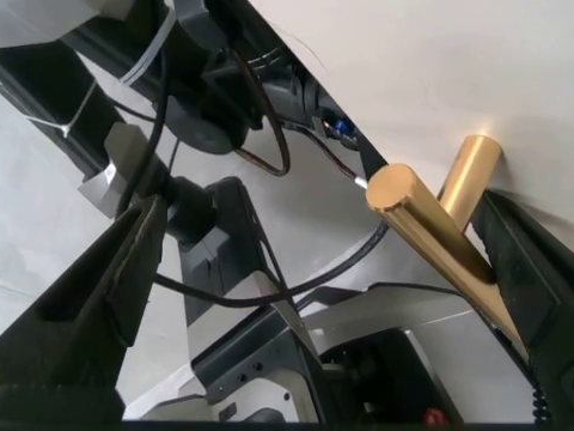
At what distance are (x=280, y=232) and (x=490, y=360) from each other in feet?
1.726

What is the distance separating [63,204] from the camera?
769 millimetres

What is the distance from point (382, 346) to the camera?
2.425 feet

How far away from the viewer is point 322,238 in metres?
1.018

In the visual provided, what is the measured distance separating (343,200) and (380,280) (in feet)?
0.681

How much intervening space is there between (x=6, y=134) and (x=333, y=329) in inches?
27.47

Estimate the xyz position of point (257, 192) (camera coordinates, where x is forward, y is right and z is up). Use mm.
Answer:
(900, -66, 53)

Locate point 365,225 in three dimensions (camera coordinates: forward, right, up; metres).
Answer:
(0.993, 0.198, -0.026)

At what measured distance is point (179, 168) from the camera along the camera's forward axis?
840 millimetres

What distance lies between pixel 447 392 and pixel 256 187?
0.556 meters

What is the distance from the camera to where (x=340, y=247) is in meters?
1.046

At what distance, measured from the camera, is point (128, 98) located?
71.6 centimetres

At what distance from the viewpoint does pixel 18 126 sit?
0.681m

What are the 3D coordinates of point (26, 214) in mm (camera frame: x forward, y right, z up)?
(758, -500, 1)

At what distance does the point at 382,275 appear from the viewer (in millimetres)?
928

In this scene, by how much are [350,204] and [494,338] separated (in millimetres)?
409

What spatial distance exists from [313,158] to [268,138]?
106 mm

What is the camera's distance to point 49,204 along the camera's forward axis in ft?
2.498
